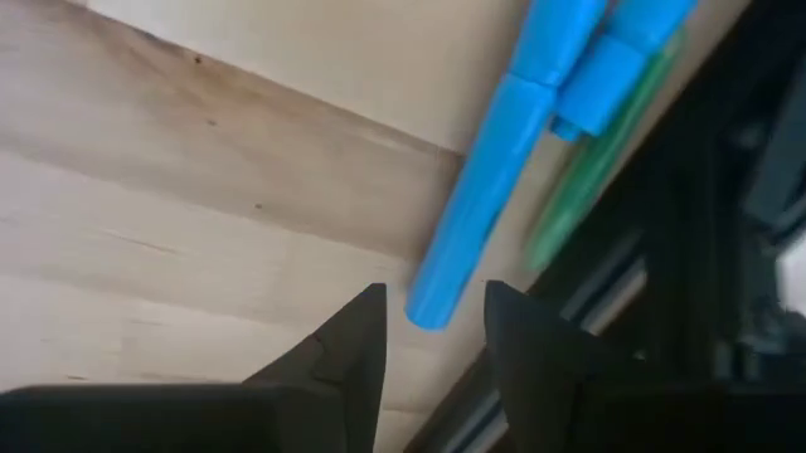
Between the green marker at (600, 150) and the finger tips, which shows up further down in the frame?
The finger tips are further down in the frame.
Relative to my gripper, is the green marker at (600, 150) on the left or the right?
Right, no doubt.
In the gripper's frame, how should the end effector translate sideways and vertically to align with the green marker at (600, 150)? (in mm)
Shift 56 millimetres right and 33 millimetres up.
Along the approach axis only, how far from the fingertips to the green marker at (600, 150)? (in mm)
39 millimetres along the approach axis.
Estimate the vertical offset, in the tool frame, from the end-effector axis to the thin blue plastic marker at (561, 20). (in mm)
Move the gripper 69 millimetres up.
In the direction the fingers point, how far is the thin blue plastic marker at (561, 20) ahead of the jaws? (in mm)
15 millimetres in the pointing direction.
